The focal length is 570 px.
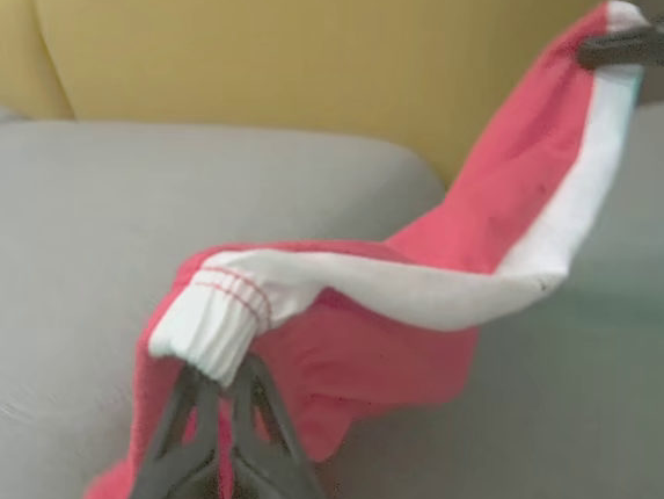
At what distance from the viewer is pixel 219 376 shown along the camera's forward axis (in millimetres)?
91

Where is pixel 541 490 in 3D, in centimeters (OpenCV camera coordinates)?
(8.3, 9.6, 23.4)

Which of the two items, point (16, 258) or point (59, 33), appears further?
point (59, 33)

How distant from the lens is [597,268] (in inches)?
14.45

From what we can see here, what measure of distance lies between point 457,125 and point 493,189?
491 millimetres

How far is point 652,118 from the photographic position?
1.914ft

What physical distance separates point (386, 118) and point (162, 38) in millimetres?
477

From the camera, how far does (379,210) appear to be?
0.615 metres

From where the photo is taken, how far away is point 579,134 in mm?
262

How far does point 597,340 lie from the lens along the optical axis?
30.8cm

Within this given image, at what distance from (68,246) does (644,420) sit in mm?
504

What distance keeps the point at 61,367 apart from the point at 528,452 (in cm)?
33.5

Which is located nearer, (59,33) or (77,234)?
(77,234)

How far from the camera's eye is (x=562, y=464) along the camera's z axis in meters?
0.243

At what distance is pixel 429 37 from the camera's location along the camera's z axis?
0.697 meters

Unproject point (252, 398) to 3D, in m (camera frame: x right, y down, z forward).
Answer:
(-0.013, 0.024, 0.091)

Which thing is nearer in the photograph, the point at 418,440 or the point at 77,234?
the point at 418,440
